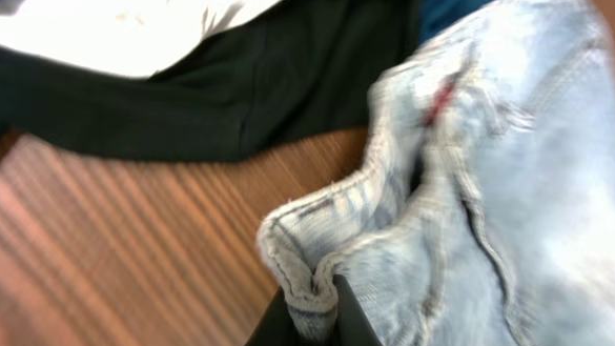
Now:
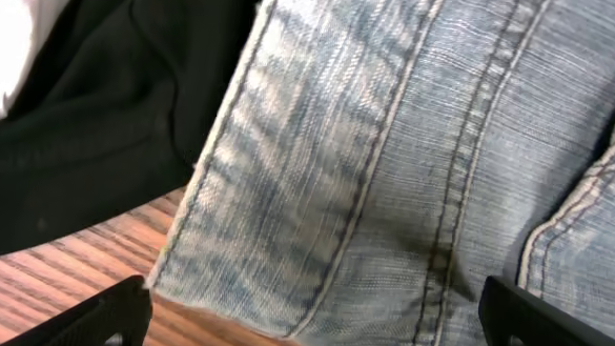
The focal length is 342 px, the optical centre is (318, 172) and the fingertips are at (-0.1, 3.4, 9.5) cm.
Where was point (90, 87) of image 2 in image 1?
[203, 87]
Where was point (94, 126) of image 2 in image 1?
[191, 108]
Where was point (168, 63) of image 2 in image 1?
[255, 96]
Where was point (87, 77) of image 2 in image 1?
[205, 81]
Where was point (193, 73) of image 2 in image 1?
[266, 107]
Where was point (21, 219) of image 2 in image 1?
[113, 139]
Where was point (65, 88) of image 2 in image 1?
[188, 81]
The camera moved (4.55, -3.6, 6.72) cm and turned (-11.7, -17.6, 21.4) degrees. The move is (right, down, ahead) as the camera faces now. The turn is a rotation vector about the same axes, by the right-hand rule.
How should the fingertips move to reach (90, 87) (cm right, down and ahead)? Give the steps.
Match in image 1: (203, 87)
Lens distortion: small
Without the rotation = (203, 87) rotated by (11.7, 17.6, -21.4) degrees = (271, 47)
Parallax in x = 271 - 90 = 181 px
Pixels from centre = 271 - 318 = -47 px
Depth = (focal length * move right - pixels from centre * move ahead) / parallax = (342 * 4.55 - (-47) * 6.72) / 181 = (1556.1 - (-315.84)) / 181 = 1871.94 / 181 = 10.3 cm
Right of the camera = (x - centre x) * depth / focal length = (90 - 318) * 10.3 / 342 = -6.9 cm
Down from the camera = (y - centre y) * depth / focal length = (87 - 172) * 10.3 / 342 = -2.6 cm
Offset = (right, down, depth) - fingertips = (-6.9, -2.6, 10.3) - (-0.1, 3.4, 9.5) = (-6.8, -6.0, 0.8) cm
Between the fingers? no
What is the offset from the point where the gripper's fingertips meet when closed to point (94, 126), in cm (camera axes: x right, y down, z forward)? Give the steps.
Match in image 1: (191, 108)
Lens distortion: small
Without the rotation = (191, 108) rotated by (11.7, 17.6, -21.4) degrees = (270, 72)
Parallax in x = 270 - 94 = 176 px
Pixels from centre = 270 - 318 = -48 px
Depth = (focal length * move right - pixels from centre * move ahead) / parallax = (342 * 4.55 - (-48) * 6.72) / 176 = (1556.1 - (-322.56)) / 176 = 1878.66 / 176 = 10.7 cm
Right of the camera = (x - centre x) * depth / focal length = (94 - 318) * 10.7 / 342 = -7.0 cm
Down from the camera = (y - centre y) * depth / focal length = (126 - 172) * 10.7 / 342 = -1.4 cm
Offset = (right, down, depth) - fingertips = (-7.0, -1.4, 10.7) - (-0.1, 3.4, 9.5) = (-6.9, -4.8, 1.2) cm
Between the fingers? no
